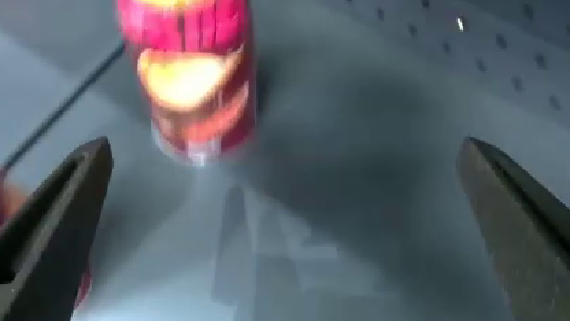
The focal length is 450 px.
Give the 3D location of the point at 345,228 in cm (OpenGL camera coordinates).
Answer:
(3.3, -3.9, -26.0)

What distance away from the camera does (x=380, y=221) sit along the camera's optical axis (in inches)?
10.38

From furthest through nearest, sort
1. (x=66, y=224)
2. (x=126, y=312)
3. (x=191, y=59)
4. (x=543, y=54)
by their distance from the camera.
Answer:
(x=543, y=54) → (x=126, y=312) → (x=191, y=59) → (x=66, y=224)

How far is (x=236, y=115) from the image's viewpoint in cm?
23.5

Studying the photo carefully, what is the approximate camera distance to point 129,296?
0.757ft

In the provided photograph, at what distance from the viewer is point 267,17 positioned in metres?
0.32

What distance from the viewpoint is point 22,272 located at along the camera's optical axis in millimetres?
74

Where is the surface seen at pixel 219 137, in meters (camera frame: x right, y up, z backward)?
(-0.037, 0.012, -0.247)

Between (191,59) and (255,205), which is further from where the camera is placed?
(255,205)

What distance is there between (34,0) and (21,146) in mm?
120

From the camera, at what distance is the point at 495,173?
109mm

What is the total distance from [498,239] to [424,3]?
0.732 ft

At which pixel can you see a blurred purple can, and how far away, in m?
(188, 45), 0.168 m

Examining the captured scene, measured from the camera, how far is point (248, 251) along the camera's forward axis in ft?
0.81

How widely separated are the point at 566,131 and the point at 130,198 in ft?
0.90

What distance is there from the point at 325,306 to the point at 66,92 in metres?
0.21

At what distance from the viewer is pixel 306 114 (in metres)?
0.29

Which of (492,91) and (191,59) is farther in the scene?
(492,91)
